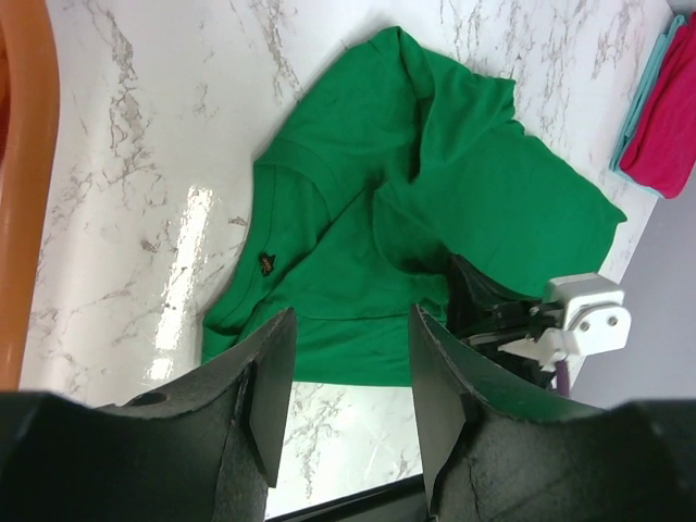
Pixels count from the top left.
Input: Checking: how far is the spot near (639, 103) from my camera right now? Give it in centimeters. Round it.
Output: About 58 centimetres
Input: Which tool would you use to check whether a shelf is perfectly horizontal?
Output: A spirit level
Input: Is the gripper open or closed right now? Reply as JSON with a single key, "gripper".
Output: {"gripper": "open"}
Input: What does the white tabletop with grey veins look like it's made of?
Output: Marble or a marble-look surface
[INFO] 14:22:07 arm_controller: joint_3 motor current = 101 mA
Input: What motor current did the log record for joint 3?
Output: 101 mA
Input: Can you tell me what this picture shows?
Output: A robot's dark gripper fingers are over a crumpled green garment on a white marbled table, with another robot gripper touching the cloth and folded red and teal fabric in the corner.
